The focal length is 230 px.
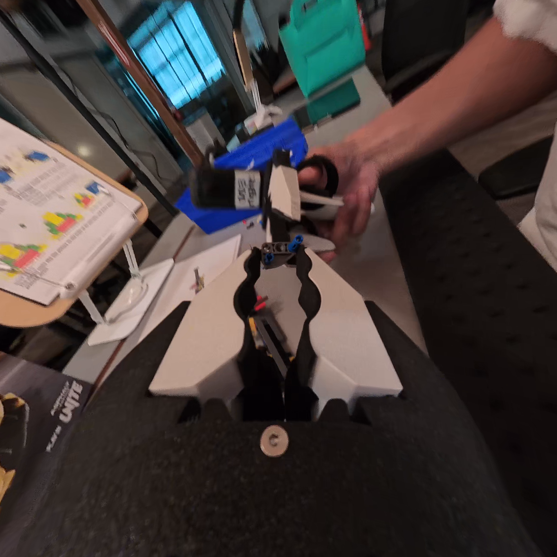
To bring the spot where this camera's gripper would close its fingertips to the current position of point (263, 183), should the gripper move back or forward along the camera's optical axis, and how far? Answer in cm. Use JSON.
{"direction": "forward", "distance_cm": 12.1}

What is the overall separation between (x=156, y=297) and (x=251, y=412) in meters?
0.38

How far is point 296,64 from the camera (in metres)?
1.04

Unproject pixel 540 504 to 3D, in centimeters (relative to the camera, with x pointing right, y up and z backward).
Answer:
(13.1, -11.3, -11.7)

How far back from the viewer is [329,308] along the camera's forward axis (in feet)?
0.30

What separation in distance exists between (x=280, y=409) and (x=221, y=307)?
7.05 inches

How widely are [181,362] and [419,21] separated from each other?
137.2 centimetres

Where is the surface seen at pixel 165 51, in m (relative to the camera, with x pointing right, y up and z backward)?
(-2.396, 4.819, -4.967)

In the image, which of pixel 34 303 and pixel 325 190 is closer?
pixel 325 190

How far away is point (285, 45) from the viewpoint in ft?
3.50

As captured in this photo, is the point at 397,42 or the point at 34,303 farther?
the point at 397,42

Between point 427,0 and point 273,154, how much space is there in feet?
3.94

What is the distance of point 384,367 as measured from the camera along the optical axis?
6.9cm

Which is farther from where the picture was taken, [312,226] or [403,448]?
[312,226]

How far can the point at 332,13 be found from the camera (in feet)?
3.04

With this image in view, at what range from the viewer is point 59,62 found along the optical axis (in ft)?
12.39

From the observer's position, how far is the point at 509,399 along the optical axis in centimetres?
14.6

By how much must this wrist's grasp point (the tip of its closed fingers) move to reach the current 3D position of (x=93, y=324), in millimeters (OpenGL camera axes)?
(-1712, -437, -2011)

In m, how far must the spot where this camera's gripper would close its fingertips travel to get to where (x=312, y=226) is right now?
0.09

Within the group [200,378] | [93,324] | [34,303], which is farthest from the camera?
[93,324]

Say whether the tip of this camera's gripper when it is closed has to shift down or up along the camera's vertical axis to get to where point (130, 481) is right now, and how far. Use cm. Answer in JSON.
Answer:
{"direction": "down", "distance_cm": 5.3}

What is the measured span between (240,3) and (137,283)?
1541 millimetres

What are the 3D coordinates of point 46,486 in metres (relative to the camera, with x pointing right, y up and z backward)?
(-0.298, -0.268, -0.301)

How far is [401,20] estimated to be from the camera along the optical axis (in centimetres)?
93.5

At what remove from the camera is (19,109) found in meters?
3.19

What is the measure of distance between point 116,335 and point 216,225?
0.32m

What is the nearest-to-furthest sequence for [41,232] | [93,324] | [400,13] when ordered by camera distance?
[41,232] < [400,13] < [93,324]
